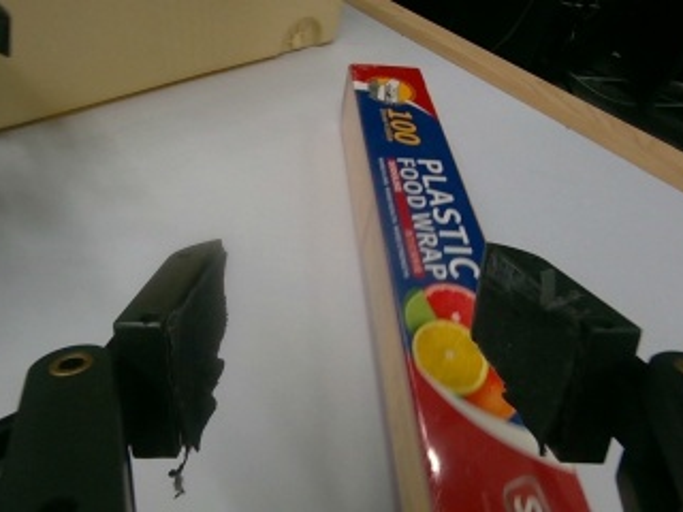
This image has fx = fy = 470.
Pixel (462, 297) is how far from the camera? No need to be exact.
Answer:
Around 20 cm.
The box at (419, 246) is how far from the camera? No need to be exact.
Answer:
Around 22 cm.
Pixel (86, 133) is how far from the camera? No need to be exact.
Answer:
Around 33 cm.
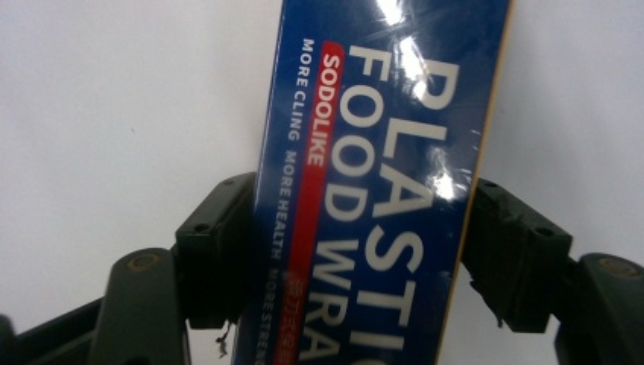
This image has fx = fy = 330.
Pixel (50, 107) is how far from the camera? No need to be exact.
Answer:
Around 13 cm.
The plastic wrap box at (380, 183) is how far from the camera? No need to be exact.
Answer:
Around 7 cm.
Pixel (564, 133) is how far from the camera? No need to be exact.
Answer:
Around 13 cm.
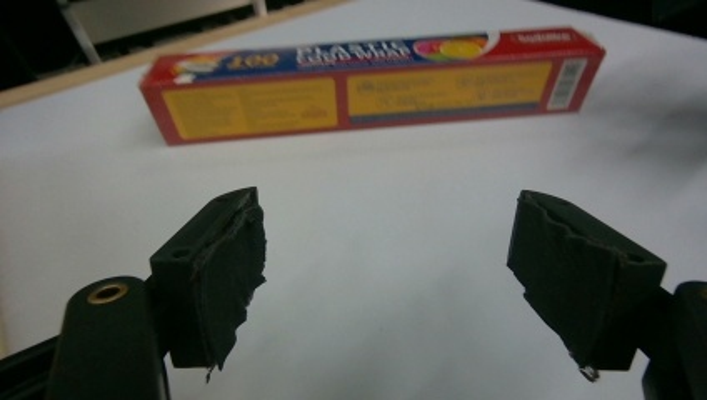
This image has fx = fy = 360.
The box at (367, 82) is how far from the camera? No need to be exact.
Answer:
Around 27 cm.
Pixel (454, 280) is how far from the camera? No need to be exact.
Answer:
Around 20 cm.
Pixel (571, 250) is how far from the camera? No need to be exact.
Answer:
Around 7 cm.
